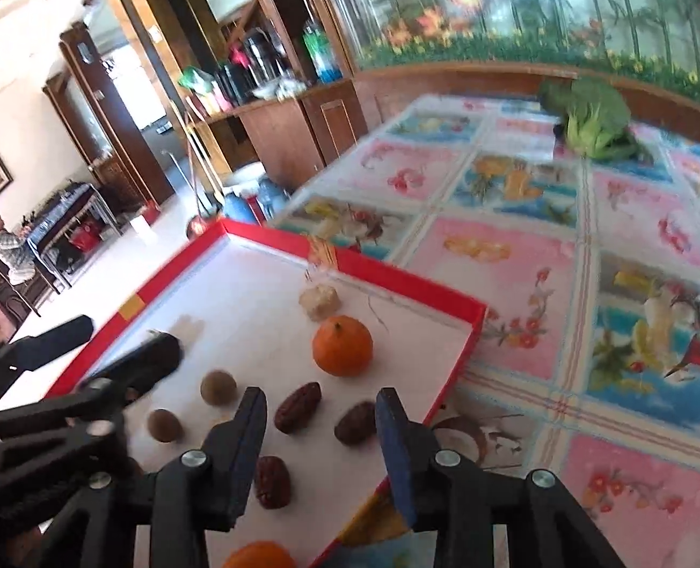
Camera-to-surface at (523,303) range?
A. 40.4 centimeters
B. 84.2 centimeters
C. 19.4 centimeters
C. 19.4 centimeters

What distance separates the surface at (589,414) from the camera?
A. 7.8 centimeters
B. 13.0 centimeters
B. 13.0 centimeters

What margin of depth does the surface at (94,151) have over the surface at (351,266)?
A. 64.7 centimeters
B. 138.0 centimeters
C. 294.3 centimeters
C. 294.3 centimeters

